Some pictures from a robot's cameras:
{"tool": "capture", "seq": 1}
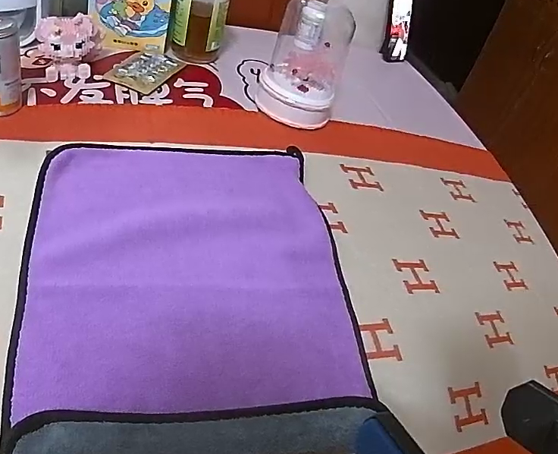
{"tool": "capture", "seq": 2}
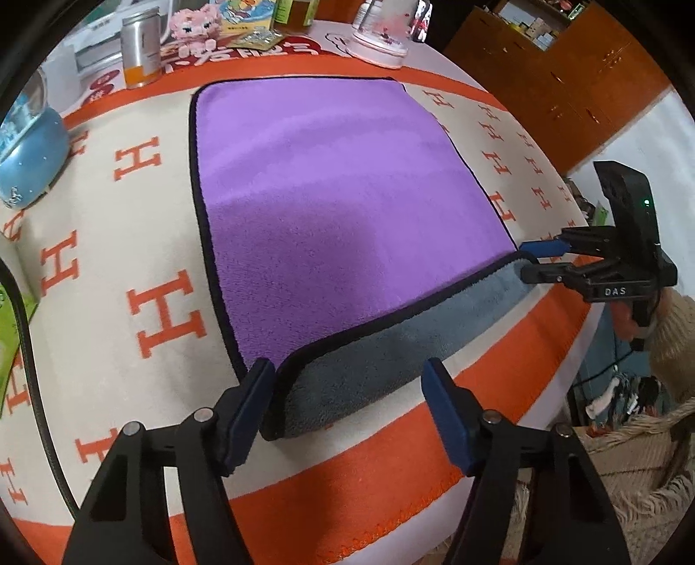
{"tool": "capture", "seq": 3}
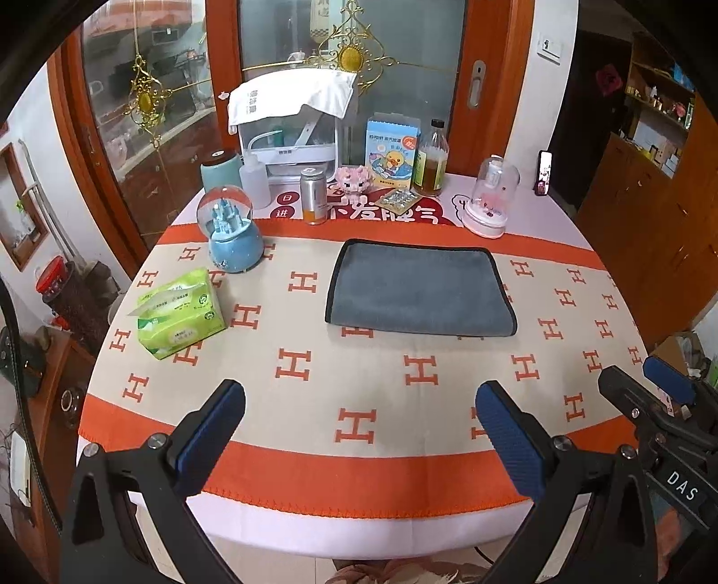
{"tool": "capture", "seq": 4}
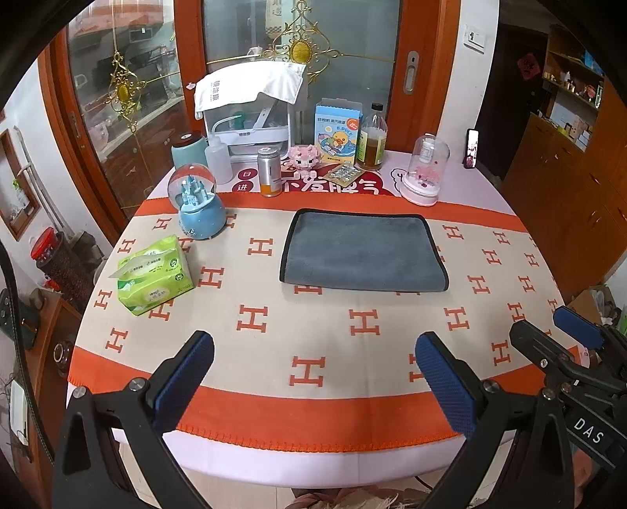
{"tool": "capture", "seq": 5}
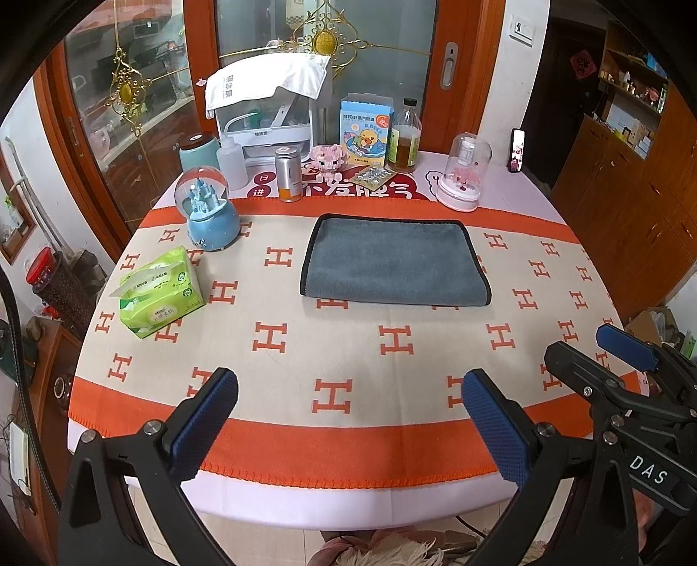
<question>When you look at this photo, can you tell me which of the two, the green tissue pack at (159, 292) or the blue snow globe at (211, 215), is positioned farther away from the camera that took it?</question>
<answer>The blue snow globe.</answer>
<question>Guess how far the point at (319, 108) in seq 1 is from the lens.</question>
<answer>60.4 centimetres.</answer>
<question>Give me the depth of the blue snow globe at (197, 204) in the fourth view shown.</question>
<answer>41.9 centimetres.</answer>
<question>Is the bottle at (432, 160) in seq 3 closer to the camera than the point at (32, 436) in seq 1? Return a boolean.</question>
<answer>False</answer>
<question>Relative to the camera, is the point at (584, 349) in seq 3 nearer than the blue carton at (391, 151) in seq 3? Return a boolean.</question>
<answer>True</answer>
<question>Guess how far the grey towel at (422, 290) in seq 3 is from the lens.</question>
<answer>43.7 centimetres.</answer>
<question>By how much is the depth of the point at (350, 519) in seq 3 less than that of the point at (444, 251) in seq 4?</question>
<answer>22.0 centimetres.</answer>
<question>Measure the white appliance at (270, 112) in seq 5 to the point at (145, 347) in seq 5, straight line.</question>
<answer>57.8 centimetres.</answer>
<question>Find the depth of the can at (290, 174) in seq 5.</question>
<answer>49.0 centimetres.</answer>
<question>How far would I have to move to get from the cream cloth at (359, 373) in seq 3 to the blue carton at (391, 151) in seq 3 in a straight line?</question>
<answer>52.0 centimetres.</answer>
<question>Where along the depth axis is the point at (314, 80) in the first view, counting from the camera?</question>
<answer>59.7 centimetres.</answer>
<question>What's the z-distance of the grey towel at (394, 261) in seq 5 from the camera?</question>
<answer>43.0 centimetres.</answer>
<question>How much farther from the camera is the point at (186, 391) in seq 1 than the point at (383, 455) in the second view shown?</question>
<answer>17.3 centimetres.</answer>
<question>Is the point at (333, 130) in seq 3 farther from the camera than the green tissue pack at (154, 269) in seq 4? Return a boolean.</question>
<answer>True</answer>
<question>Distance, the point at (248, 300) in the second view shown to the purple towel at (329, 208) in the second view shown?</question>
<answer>8.9 centimetres.</answer>
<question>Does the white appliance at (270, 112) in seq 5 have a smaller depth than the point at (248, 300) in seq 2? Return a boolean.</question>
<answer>False</answer>
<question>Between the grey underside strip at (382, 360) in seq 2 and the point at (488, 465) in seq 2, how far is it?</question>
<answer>10.0 centimetres.</answer>
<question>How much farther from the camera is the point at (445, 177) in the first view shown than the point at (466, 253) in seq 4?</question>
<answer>20.5 centimetres.</answer>
